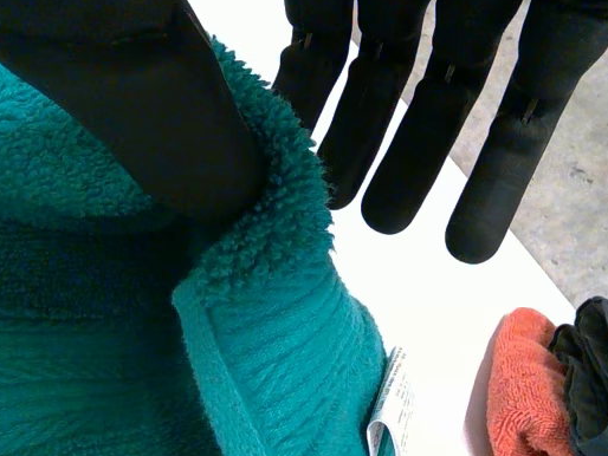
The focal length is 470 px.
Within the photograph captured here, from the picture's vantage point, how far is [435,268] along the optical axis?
0.372 metres

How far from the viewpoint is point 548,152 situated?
0.549m

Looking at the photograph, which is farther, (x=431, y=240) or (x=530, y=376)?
(x=431, y=240)

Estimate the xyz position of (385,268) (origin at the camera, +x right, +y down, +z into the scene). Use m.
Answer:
(0.056, 0.028, 0.320)

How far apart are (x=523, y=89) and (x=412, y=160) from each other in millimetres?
36

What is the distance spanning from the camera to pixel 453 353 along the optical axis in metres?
0.310

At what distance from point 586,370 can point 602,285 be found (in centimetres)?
34.0

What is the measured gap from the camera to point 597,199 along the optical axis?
0.538 metres

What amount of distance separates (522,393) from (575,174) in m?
0.394

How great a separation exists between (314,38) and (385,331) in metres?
0.186

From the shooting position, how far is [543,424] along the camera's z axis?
8.73 inches

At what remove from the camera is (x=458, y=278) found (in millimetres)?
392

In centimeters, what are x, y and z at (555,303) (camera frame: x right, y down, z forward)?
(30.7, 9.2, 54.9)

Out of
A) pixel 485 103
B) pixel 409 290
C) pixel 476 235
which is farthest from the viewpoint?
pixel 485 103

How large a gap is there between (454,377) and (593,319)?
0.399 feet

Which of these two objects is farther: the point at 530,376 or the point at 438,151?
the point at 530,376

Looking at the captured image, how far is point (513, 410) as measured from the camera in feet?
0.769

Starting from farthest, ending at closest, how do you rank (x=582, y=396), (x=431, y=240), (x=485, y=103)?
1. (x=485, y=103)
2. (x=431, y=240)
3. (x=582, y=396)

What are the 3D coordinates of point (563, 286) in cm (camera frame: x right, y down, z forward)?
(34.4, 7.7, 59.5)

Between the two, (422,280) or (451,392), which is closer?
(451,392)

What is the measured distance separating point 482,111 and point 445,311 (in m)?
0.362

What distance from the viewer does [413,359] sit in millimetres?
275

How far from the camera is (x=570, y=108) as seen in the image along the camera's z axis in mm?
523
